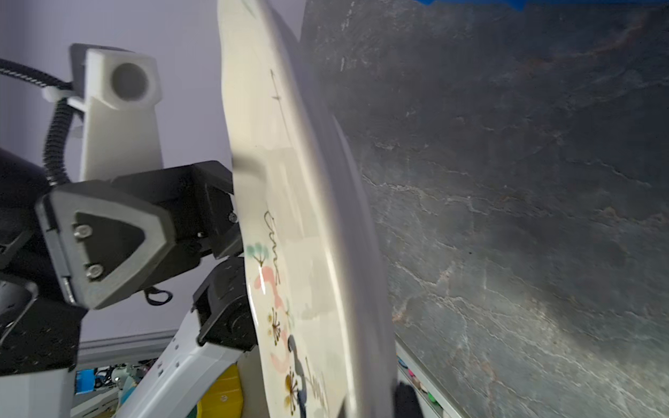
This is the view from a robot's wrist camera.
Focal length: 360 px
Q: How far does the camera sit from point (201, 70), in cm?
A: 61.6 cm.
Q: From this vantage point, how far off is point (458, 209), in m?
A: 0.287 m.
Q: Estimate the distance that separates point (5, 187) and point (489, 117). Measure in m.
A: About 0.339 m.
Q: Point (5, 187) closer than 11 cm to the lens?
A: no
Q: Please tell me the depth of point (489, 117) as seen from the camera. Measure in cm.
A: Roughly 26.3 cm.
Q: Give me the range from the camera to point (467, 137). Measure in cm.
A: The depth is 28.1 cm.
